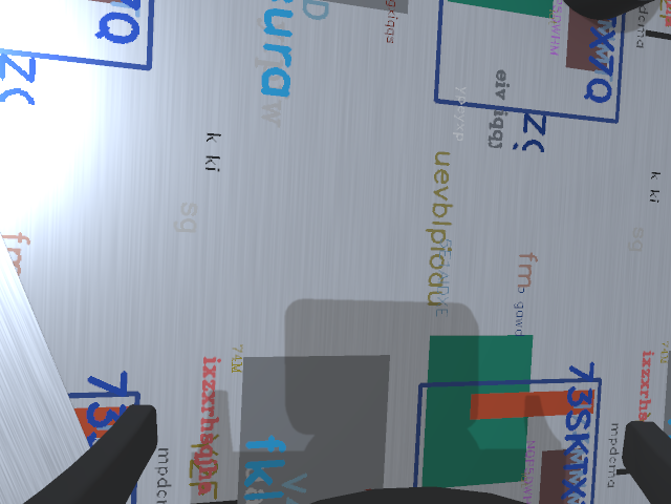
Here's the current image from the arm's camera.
Guess how far the point at (521, 150) is from the lens.

9.8 inches.

distance from camera to the point at (273, 273)?

8.7 inches.

Tell me the distance from the camera to the point at (114, 75).

8.0 inches.

